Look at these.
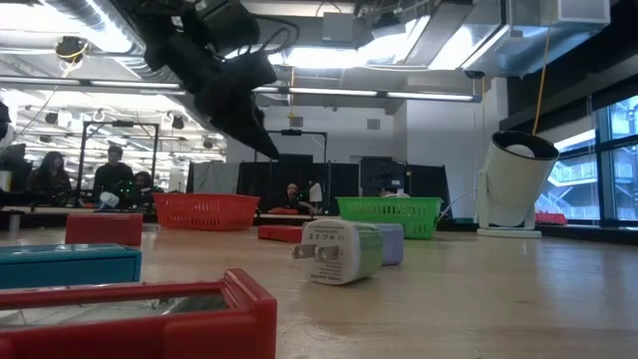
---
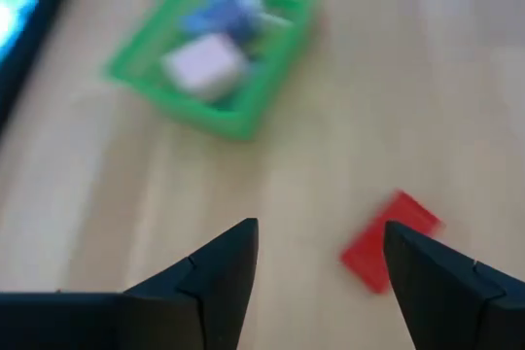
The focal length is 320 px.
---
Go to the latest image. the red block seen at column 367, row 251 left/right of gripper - right
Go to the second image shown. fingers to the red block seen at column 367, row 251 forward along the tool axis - 74 millimetres
